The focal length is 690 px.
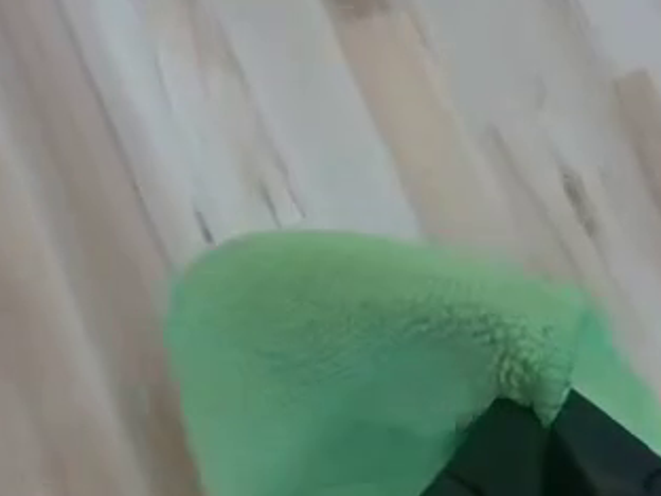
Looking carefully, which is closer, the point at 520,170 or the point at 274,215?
the point at 274,215

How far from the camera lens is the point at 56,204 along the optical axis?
0.262 m

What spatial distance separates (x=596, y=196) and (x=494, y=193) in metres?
0.054

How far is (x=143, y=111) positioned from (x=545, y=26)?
0.629 feet

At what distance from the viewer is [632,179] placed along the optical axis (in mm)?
319

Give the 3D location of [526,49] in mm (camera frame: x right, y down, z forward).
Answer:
(94, -96, 327)

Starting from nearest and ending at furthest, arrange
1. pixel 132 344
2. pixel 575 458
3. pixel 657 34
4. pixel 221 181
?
pixel 575 458
pixel 132 344
pixel 221 181
pixel 657 34

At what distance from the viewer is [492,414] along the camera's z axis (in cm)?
8.9

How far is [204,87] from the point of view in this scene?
286 millimetres

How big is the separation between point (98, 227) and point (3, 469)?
0.085 metres

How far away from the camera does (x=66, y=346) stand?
0.249m

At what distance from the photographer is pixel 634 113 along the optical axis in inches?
13.02

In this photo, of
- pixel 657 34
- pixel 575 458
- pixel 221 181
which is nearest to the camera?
pixel 575 458

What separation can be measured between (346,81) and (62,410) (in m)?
0.167

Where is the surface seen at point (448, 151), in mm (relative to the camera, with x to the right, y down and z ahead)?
(52, -42, 301)

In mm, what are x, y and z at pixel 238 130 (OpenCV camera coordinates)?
(-34, -46, 284)

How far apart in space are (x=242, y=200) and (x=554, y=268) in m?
0.136

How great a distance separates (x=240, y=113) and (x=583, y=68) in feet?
0.556

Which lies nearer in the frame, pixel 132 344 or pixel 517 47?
pixel 132 344

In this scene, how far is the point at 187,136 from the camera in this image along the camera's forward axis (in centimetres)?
27.9

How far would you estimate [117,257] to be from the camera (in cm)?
26.1

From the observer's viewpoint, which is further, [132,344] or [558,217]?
[558,217]

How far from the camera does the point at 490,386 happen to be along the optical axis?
106 mm
